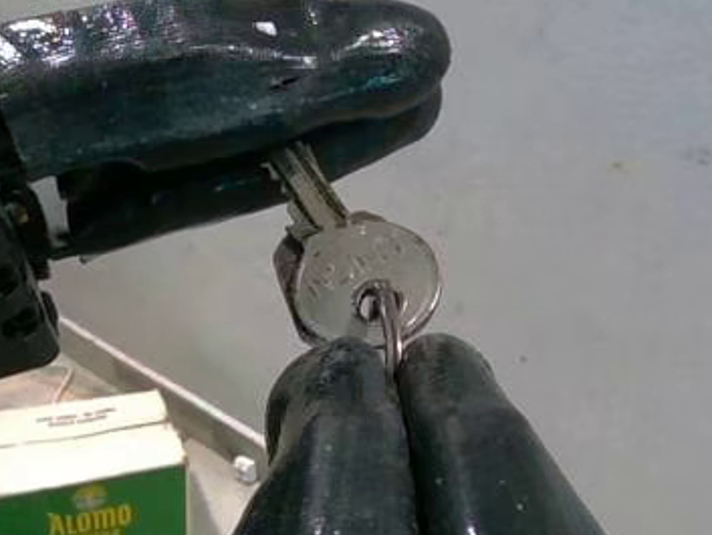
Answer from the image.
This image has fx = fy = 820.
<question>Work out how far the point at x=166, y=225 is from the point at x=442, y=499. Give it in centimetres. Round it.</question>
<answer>8 cm.</answer>
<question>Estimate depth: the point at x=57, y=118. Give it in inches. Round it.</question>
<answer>4 in.</answer>
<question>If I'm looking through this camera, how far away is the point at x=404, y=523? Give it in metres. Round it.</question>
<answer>0.06 m.</answer>
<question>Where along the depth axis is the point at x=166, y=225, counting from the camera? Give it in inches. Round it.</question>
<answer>5 in.</answer>
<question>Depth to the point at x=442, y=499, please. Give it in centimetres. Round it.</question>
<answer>7 cm.</answer>
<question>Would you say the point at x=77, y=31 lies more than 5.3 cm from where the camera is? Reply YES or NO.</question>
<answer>YES.</answer>
